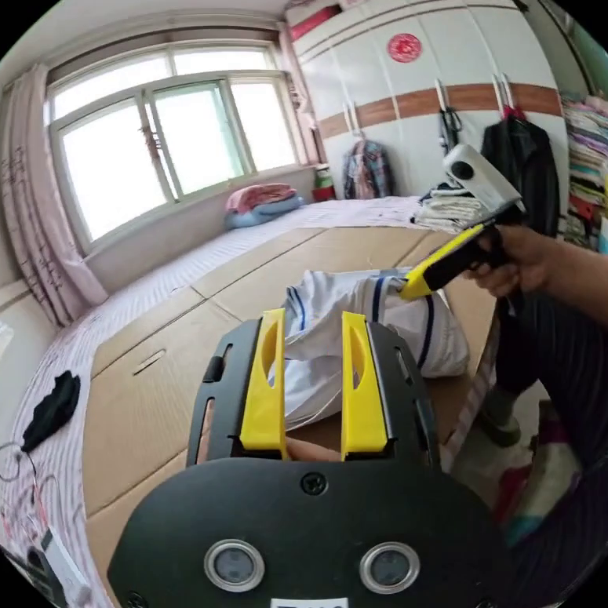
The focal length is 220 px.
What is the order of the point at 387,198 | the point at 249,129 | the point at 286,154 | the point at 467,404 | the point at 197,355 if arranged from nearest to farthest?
the point at 467,404 < the point at 197,355 < the point at 387,198 < the point at 249,129 < the point at 286,154

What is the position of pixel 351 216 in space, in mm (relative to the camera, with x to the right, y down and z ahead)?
(422, -781, 1851)

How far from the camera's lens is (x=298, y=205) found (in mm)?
2960

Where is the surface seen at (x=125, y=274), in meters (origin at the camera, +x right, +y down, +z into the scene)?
(-2.334, -0.411, 2.316)

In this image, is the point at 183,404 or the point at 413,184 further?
the point at 413,184

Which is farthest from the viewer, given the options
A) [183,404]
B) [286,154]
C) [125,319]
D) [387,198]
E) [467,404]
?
[286,154]

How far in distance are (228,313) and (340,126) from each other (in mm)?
3710

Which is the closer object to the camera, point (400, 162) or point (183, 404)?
point (183, 404)

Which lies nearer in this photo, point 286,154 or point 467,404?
point 467,404

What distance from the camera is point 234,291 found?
1.024 metres

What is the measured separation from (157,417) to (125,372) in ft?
1.381

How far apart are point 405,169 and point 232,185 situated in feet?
8.474

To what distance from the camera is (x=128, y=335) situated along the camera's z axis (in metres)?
0.992

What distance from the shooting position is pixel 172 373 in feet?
2.013

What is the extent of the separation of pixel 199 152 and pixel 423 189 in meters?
3.485

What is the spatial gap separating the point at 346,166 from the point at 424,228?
265.1 cm

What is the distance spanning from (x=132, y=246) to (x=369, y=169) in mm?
3441

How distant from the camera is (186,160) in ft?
9.185

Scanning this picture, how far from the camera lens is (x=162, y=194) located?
273.2cm

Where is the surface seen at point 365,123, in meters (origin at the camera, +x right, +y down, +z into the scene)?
(0.922, -2.732, 2.620)

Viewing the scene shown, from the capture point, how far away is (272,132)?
11.660ft

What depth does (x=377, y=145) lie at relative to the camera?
261.9 cm

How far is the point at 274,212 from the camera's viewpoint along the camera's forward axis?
2729mm
